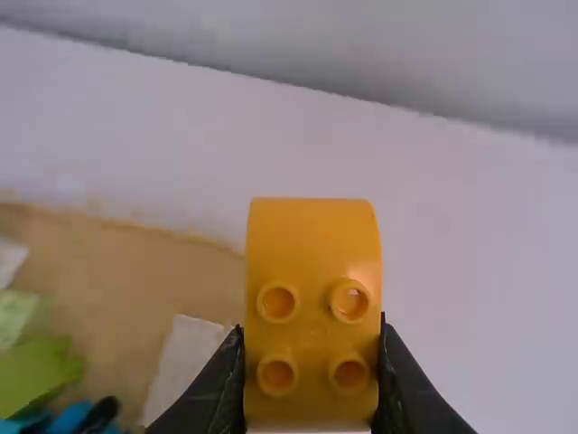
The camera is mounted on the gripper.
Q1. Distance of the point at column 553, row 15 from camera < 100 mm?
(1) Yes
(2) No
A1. 2

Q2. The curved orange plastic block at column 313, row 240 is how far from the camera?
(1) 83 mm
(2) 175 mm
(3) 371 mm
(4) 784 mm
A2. 1

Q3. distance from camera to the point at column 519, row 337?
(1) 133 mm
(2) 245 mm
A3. 2

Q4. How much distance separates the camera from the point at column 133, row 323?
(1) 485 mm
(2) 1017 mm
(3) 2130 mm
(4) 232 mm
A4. 4

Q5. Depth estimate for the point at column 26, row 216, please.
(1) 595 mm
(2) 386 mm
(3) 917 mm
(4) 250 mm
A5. 4

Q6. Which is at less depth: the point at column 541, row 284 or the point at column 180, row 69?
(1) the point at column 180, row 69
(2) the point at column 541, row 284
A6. 2

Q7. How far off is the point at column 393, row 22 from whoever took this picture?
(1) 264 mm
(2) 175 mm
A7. 1

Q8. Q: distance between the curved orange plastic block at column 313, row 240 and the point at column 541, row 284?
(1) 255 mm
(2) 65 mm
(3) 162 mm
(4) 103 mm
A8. 1

